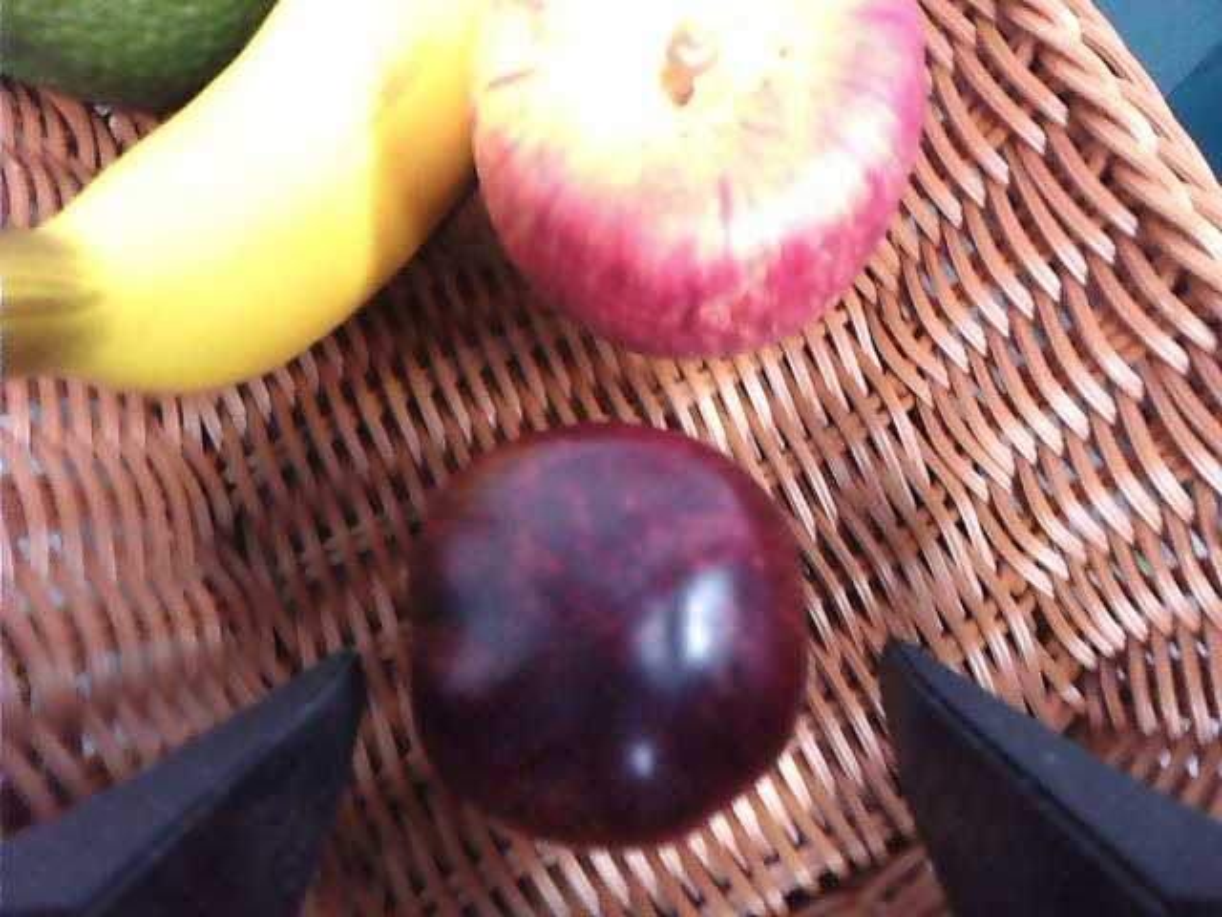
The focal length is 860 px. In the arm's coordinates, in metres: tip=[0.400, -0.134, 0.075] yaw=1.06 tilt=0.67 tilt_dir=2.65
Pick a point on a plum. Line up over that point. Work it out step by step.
Plum: at (606, 631)
Where the gripper would land: (632, 668)
Error right in the picture: about -0.004 m
Error up in the picture: about 0.003 m
Picture right, in the arm's axes = (cos(yaw), sin(yaw)) = (cos(1.06), sin(1.06)) = (0.489, 0.872)
Picture up, in the arm's axes = (-sin(yaw), cos(yaw)) = (-0.872, 0.489)
Move = error right * picture right + error up * picture up = -0.004 * (0.489, 0.872) + 0.003 * (-0.872, 0.489) = (-0.005, -0.002) m
Target = tip + move = (0.400, -0.134) + (-0.005, -0.002) = (0.395, -0.136) m
Length of the move = sqrt((-0.005)^2 + (-0.002)^2) = 0.005 m
Lined up to begin with (within 0.02 m)? 0.005 < 0.02, so yes
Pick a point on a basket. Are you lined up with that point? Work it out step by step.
Basket: at (991, 461)
Where the gripper would land: (632, 668)
Error right in the picture: about 0.066 m
Error up in the picture: about 0.039 m
Picture right, in the arm's axes = (cos(yaw), sin(yaw)) = (cos(1.06), sin(1.06)) = (0.489, 0.872)
Picture up, in the arm's axes = (-sin(yaw), cos(yaw)) = (-0.872, 0.489)
Move = error right * picture right + error up * picture up = 0.066 * (0.489, 0.872) + 0.039 * (-0.872, 0.489) = (-0.002, 0.077) m
Target = tip + move = (0.400, -0.134) + (-0.002, 0.077) = (0.398, -0.057) m
Length of the move = sqrt((-0.002)^2 + 0.077^2) = 0.077 m
Lined up (within 0.02 m)? 0.077 >= 0.02, so no
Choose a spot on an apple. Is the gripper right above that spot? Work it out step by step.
Apple: at (695, 165)
Where the gripper would land: (632, 668)
Error right in the picture: about 0.010 m
Error up in the picture: about 0.063 m
Picture right, in the arm's axes = (cos(yaw), sin(yaw)) = (cos(1.06), sin(1.06)) = (0.489, 0.872)
Picture up, in the arm's axes = (-sin(yaw), cos(yaw)) = (-0.872, 0.489)
Move = error right * picture right + error up * picture up = 0.010 * (0.489, 0.872) + 0.063 * (-0.872, 0.489) = (-0.050, 0.040) m
Target = tip + move = (0.400, -0.134) + (-0.050, 0.040) = (0.350, -0.094) m
Length of the move = sqrt((-0.050)^2 + 0.040^2) = 0.064 m
Lined up (within 0.02 m)? 0.064 >= 0.02, so no
